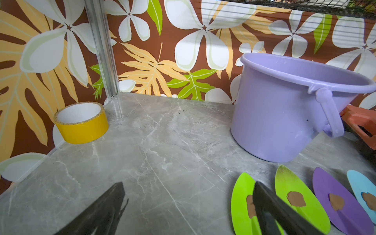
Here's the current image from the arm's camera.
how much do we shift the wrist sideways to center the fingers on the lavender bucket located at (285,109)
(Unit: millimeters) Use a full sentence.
Relative to the jaws, the side-to-side position of the lavender bucket located at (285,109) is 160 mm to the right.
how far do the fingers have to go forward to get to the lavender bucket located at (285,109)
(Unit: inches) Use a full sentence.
The forward offset of the lavender bucket located at (285,109) from the gripper's fingertips along the gripper's pointing direction is 5.2 in.
